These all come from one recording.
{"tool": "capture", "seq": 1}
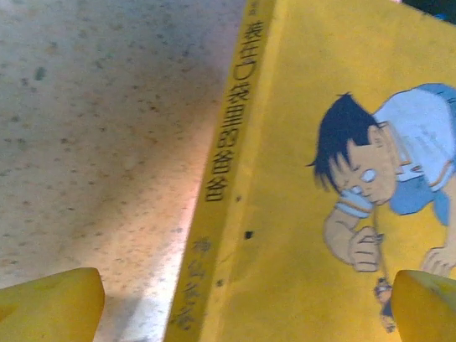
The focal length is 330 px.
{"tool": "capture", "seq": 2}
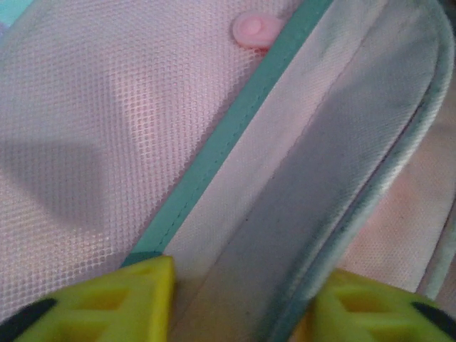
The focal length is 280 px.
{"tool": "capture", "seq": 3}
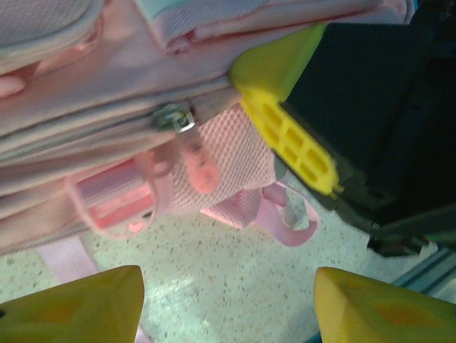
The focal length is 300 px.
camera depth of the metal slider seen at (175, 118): 0.115 metres
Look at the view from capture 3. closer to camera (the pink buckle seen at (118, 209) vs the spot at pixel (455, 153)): The spot at pixel (455, 153)
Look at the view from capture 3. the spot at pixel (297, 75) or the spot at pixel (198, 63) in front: The spot at pixel (297, 75)
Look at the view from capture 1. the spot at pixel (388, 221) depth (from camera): 0.112 metres
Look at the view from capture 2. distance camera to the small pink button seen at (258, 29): 0.100 metres
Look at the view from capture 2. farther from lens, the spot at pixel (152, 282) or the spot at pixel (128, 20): The spot at pixel (128, 20)
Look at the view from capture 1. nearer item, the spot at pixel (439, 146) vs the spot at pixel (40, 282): The spot at pixel (40, 282)
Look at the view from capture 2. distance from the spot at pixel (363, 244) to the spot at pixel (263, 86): 0.068 metres
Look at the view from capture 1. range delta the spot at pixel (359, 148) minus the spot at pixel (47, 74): -0.021 metres
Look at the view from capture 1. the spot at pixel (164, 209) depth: 0.214 metres
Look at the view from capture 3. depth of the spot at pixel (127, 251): 0.228 metres
